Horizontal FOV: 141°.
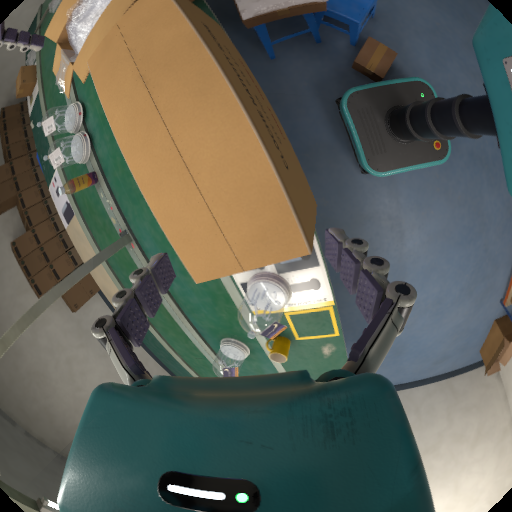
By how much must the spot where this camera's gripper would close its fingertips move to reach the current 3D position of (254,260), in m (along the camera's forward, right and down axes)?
(0.205, 0.005, 0.009)

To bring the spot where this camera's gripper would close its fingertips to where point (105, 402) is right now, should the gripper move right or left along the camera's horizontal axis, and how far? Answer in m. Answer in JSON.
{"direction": "left", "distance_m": 0.031}

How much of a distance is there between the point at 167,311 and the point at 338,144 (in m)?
1.369

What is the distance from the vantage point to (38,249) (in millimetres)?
1697

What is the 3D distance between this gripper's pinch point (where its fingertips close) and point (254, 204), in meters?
0.171

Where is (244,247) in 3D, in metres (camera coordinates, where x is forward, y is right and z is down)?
(0.347, -0.019, -0.014)

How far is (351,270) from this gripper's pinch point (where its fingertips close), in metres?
0.075

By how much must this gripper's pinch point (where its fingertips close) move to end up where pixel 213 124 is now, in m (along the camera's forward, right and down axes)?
(0.105, -0.054, -0.188)

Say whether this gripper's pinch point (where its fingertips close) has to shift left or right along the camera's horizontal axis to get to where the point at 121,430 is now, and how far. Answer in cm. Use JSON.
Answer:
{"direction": "left", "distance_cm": 2.3}

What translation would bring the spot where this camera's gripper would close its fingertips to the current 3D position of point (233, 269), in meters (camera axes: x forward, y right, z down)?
(0.230, -0.034, 0.026)

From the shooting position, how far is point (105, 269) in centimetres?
105.3

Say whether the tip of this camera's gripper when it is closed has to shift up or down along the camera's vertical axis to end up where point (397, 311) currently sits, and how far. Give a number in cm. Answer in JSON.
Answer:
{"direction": "down", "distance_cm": 2.5}

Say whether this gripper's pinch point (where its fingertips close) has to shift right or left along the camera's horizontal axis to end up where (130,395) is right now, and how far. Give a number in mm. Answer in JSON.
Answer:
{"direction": "left", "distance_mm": 24}

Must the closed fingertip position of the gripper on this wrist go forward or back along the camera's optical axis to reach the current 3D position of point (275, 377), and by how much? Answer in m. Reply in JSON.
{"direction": "back", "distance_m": 0.104}

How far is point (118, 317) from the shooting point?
0.086 meters

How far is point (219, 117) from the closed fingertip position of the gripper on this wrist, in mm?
222

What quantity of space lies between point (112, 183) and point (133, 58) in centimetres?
65.4

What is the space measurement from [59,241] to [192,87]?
127.18 inches

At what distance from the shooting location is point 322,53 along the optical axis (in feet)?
2.464

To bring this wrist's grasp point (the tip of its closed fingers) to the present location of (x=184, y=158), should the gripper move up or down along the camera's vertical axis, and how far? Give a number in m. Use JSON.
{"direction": "up", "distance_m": 0.154}
